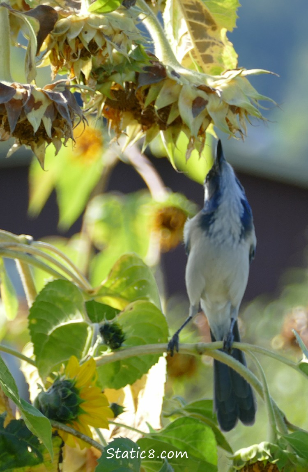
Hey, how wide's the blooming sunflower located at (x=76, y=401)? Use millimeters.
about 85 mm
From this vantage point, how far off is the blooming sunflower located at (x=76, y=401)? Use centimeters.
about 83.7 cm
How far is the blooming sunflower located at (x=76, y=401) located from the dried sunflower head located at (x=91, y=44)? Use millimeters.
about 327 mm
